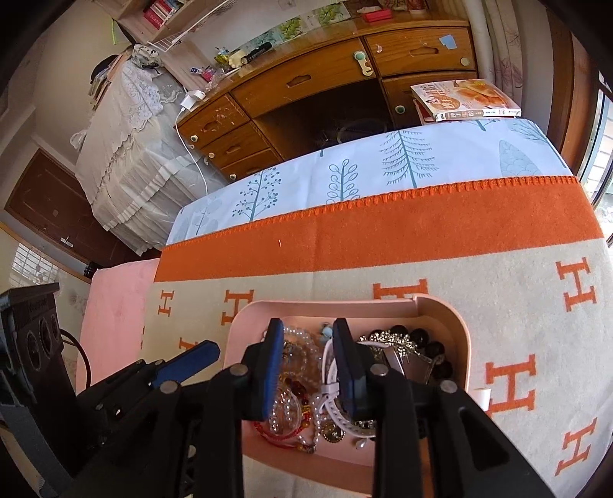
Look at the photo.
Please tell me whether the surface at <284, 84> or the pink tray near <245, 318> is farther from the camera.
surface at <284, 84>
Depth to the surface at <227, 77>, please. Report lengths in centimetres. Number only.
76.7
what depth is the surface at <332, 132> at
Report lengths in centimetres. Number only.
101.4
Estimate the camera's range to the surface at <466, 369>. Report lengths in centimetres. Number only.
9.4
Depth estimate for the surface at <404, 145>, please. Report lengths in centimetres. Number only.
24.1
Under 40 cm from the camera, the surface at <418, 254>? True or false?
True.
